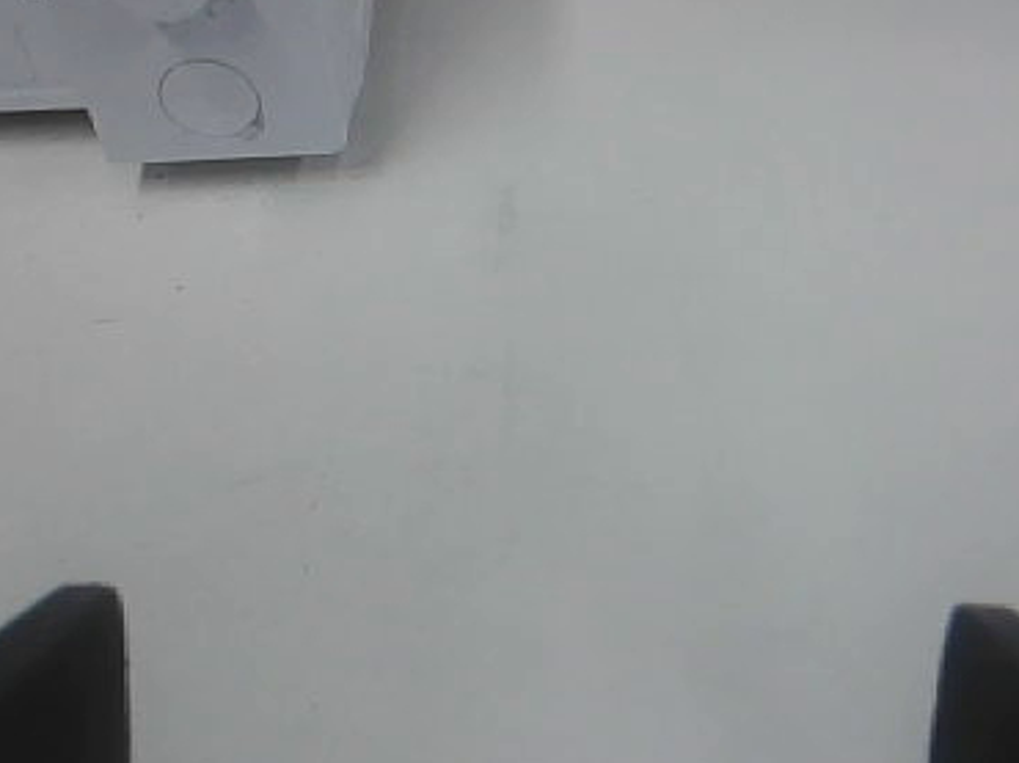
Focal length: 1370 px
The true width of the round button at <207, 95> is 3.5 centimetres.
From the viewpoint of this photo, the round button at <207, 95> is 49.4 centimetres away.
